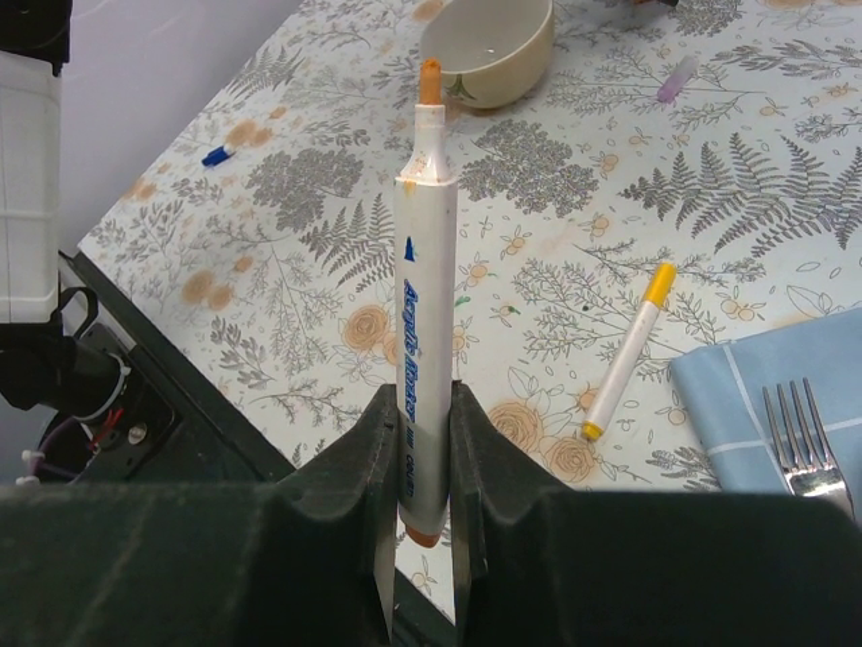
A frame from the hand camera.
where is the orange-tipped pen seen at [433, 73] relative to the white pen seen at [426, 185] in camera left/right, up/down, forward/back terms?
right by 0.0 inches, up by 0.8 inches, back by 0.1 inches
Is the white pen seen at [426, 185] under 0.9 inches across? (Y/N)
Y
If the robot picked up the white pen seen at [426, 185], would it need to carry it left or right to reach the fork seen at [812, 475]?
right
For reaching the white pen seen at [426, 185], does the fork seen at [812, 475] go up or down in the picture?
up
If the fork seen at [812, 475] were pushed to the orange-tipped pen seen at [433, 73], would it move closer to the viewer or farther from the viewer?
closer
